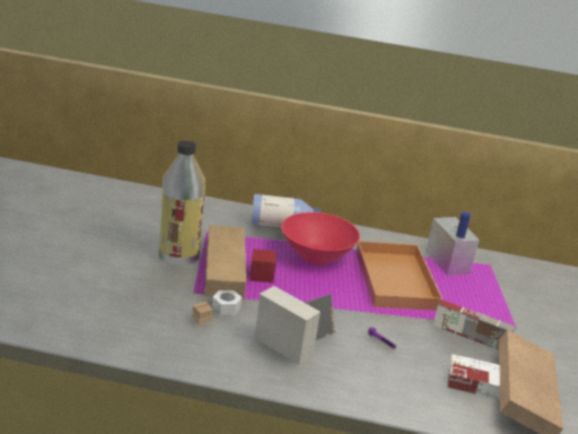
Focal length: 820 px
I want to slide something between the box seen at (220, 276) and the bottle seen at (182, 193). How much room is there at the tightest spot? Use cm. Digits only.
1.3
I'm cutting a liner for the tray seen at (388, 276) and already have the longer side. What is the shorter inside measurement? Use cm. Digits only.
10.9
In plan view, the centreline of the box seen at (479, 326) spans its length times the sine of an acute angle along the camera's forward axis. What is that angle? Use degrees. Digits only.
28
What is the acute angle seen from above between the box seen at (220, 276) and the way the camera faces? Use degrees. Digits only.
7
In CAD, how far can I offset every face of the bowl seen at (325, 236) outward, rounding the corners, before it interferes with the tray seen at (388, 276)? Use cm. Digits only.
1.9
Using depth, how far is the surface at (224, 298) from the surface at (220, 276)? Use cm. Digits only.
3.8
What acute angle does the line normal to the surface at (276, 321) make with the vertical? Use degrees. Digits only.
90
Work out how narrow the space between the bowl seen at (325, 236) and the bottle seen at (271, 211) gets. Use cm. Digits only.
2.1
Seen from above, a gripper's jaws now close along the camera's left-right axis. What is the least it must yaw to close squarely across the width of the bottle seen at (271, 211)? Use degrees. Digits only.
87
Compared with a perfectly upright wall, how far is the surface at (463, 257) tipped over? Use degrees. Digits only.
0
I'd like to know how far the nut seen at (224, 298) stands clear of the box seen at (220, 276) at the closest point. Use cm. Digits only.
0.8
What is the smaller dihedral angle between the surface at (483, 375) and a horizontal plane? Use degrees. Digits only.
1
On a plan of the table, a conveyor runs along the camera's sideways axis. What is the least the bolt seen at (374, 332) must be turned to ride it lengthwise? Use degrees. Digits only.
48
